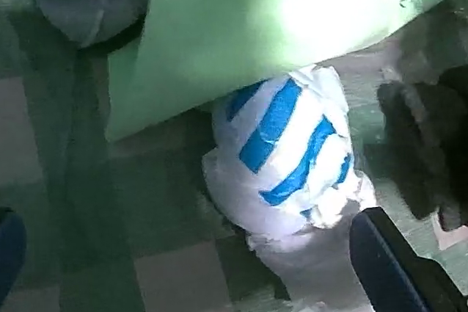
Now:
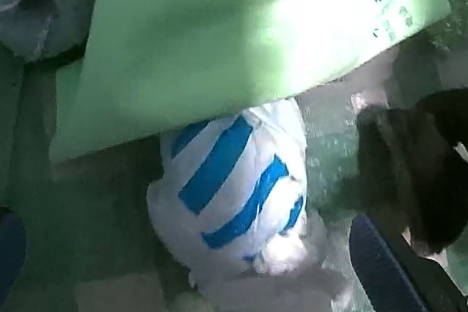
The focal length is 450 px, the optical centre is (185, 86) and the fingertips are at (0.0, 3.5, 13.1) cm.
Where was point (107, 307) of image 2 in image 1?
[166, 279]
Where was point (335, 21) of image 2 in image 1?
out of view
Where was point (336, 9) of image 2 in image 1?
out of view
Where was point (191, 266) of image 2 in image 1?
[249, 228]
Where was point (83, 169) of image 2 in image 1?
[140, 145]
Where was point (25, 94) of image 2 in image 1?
[79, 78]
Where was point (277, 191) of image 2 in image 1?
[327, 148]
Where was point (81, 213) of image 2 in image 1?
[138, 188]
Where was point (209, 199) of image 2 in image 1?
[265, 157]
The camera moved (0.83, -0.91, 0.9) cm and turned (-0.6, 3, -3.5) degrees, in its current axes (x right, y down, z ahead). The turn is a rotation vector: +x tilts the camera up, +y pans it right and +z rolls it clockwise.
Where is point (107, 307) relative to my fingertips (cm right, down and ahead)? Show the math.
Same point in image 1: (166, 279)
Lens distortion: too large to triangulate
Depth: about 13.4 cm
Right of the camera: about -2.6 cm
Down from the camera: about 7.3 cm
From the fingertips = (right, down, depth) - fingertips = (-2.6, 7.3, 13.4) - (0.0, 3.5, 13.1) = (-2.6, 3.8, 0.3) cm
Between the fingers? no
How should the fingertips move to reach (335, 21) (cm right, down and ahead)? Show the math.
Same point in image 1: out of view, so can't triangulate
Depth: about 12.2 cm
Right of the camera: about 4.3 cm
Down from the camera: about -1.8 cm
From the fingertips = (right, down, depth) - fingertips = (4.3, -1.8, 12.2) - (0.0, 3.5, 13.1) = (4.3, -5.3, -0.9) cm
Between the fingers? no
